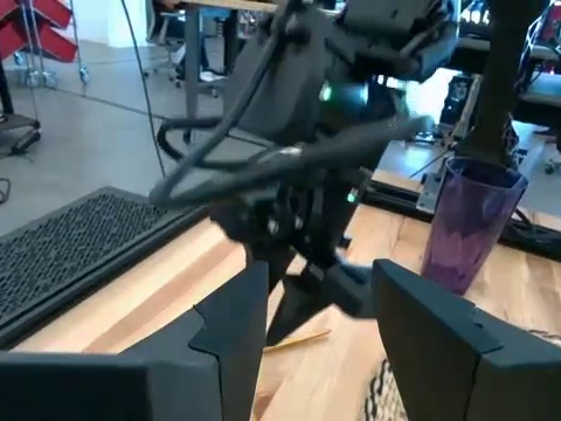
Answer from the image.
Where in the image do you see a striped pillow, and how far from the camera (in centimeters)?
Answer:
I can't spot any striped pillow.
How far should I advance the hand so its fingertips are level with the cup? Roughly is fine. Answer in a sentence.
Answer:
The fingertips would draw level with the cup after a forward move of 30 centimetres.
